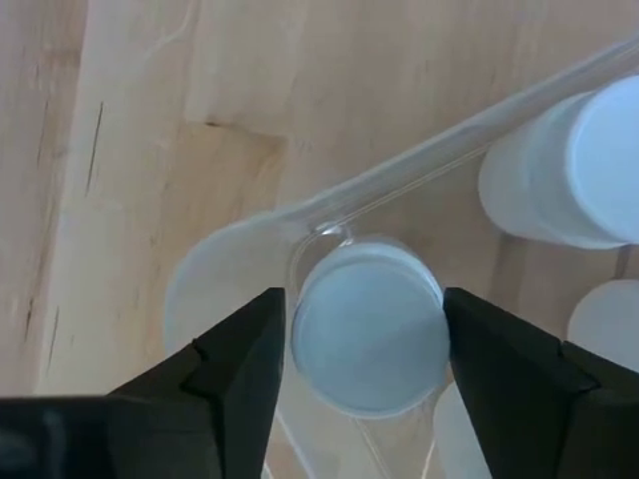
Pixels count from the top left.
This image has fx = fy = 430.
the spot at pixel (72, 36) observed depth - 17.8 centimetres.
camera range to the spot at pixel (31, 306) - 18.8 centimetres.
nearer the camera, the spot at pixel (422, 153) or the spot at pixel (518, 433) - The spot at pixel (518, 433).
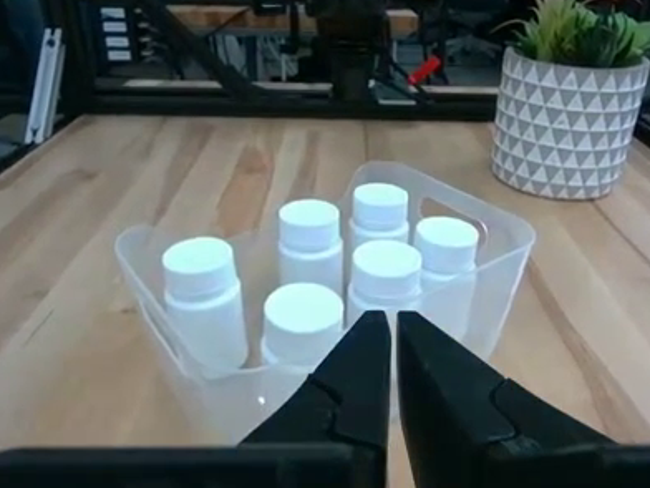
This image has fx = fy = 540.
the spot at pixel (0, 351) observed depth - 33.0 centimetres.
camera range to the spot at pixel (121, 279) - 39.6 centimetres.
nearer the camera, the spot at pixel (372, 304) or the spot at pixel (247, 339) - The spot at pixel (372, 304).
